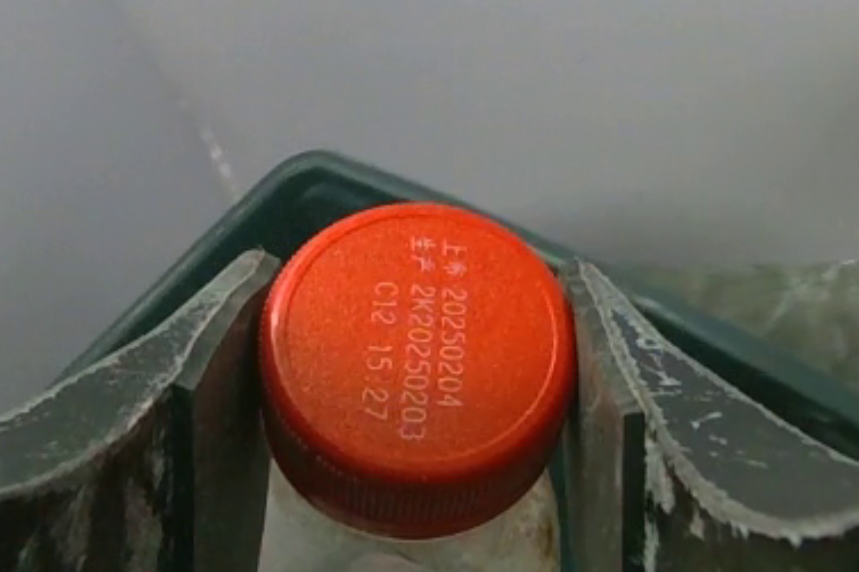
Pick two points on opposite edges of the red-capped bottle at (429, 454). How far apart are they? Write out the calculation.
Real span ≈ 3.3 cm
Endpoints: (271, 450), (549, 458)
Span in the image = √((549 - 271)² + (458 - 450)²) = 278 px
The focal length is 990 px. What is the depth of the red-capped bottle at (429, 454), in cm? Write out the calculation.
Depth = focal length × real span / span in the image = 990 × 3.3 / 278 = 11.8 cm
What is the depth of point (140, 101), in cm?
70.2
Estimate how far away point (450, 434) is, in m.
0.111
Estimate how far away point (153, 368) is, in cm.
9.7
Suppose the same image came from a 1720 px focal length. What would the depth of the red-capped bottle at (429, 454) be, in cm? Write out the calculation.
Depth = focal length × real span / span in the image = 1720 × 3.3 / 278 = 20.4 cm
